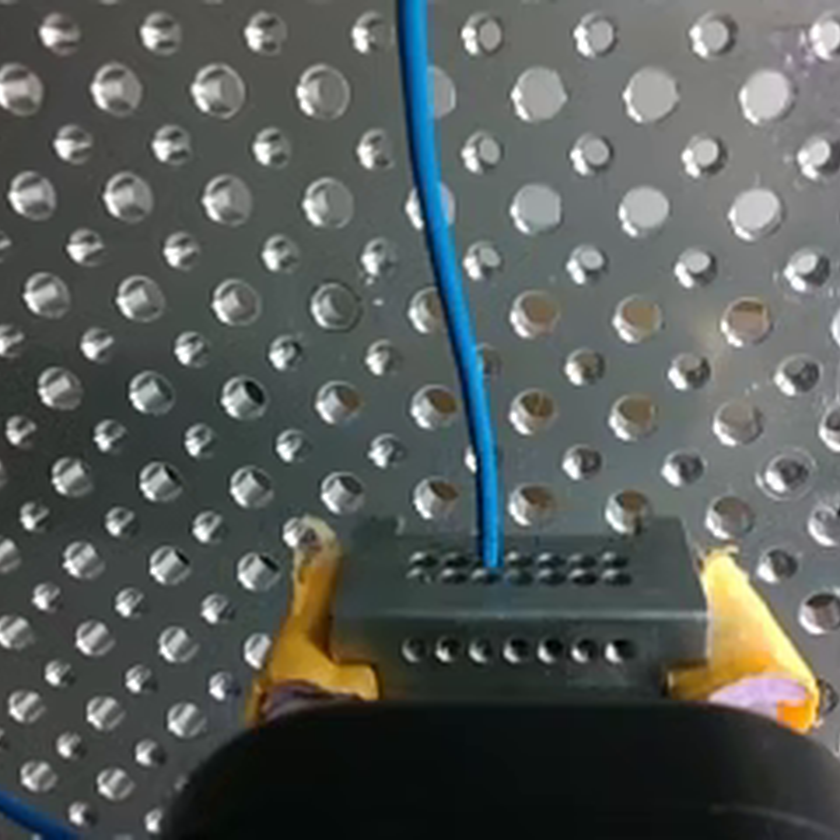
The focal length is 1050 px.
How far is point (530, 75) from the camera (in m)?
0.19
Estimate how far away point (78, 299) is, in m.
0.21
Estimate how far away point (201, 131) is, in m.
0.20
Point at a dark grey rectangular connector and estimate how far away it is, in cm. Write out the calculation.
Pixel: (565, 624)
Endpoints: (333, 612), (704, 608)
Size in the image = sqrt((704 - 333)^2 + (612 - 608)^2) = 371 px
Physical size ≈ 4.4 cm
Distance = focal length * physical size / size in the image = 1050 * 4.4 / 371 = 12.5 cm
